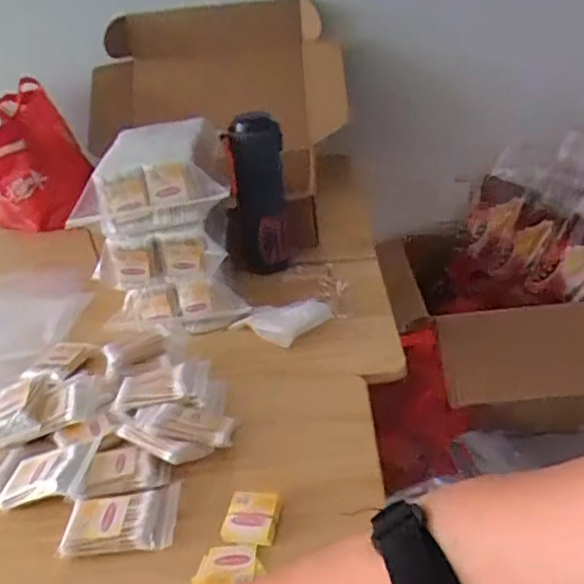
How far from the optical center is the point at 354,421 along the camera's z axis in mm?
610

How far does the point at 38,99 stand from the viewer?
1.188 m

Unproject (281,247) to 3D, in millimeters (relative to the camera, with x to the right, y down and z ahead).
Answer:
(-15, -65, 887)

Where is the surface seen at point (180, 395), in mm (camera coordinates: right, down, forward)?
(-114, 106, 621)

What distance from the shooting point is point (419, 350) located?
1098mm

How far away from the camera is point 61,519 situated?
1.778 ft

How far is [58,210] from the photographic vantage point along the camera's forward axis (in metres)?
1.102

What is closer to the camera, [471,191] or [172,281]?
[172,281]

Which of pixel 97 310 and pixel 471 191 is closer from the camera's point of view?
pixel 97 310

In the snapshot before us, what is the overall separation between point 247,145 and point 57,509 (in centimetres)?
51.8

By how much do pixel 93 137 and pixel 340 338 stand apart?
833 mm

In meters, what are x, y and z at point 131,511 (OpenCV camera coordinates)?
(-0.138, 0.188, 0.522)

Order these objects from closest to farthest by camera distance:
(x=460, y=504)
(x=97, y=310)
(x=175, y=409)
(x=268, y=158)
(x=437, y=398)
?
(x=460, y=504) → (x=175, y=409) → (x=268, y=158) → (x=97, y=310) → (x=437, y=398)

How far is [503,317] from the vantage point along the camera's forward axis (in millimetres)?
1098

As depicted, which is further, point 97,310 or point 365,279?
point 97,310

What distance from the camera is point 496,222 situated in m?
1.273

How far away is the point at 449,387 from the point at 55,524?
2.641 feet

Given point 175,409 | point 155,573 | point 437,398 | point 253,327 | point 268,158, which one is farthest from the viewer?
point 437,398

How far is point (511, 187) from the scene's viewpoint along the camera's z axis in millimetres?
1445

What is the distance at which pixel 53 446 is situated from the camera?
607 millimetres

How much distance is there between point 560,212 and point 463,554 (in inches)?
40.87

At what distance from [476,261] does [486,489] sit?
3.345 ft

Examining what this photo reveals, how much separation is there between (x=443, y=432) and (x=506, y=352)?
19.4 cm
